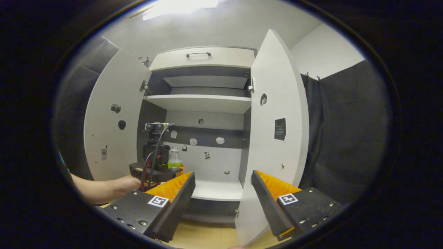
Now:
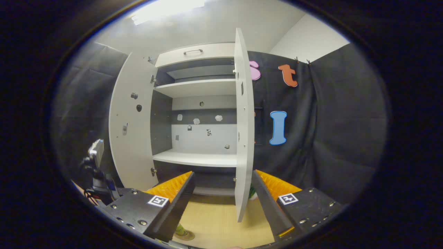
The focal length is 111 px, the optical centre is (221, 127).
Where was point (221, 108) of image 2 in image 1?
[224, 129]
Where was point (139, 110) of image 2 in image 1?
[122, 127]
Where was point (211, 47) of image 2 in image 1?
[221, 51]
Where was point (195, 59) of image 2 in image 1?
[199, 65]
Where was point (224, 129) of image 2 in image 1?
[225, 154]
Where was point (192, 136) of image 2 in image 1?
[188, 158]
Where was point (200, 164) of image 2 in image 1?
[196, 196]
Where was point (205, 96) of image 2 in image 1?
[205, 112]
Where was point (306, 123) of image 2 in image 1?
[312, 146]
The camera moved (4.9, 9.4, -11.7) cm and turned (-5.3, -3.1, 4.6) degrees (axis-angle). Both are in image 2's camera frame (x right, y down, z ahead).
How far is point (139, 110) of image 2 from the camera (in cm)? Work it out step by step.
In image 1: (122, 127)
Lens distortion: too large to triangulate
Depth ≈ 41.5 cm
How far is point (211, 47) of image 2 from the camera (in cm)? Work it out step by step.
In image 1: (221, 51)
Lens distortion: too large to triangulate
Depth ≈ 48.4 cm
